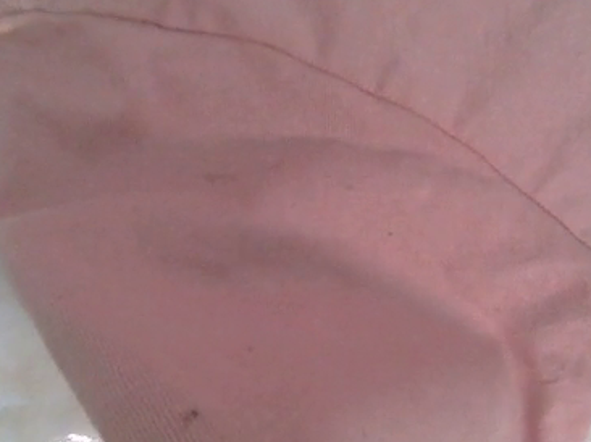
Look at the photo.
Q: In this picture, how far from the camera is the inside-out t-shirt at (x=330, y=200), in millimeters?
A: About 183 millimeters.
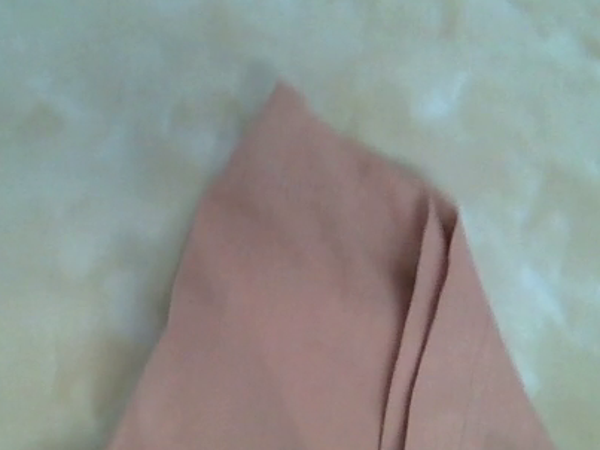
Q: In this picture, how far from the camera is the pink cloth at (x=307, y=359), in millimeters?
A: About 176 millimeters.
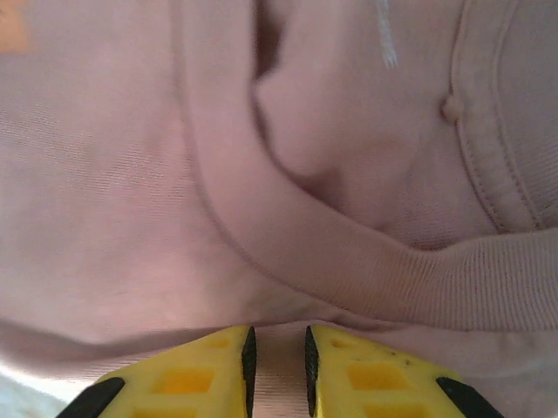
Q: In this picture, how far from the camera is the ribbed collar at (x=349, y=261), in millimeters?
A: About 101 millimeters.
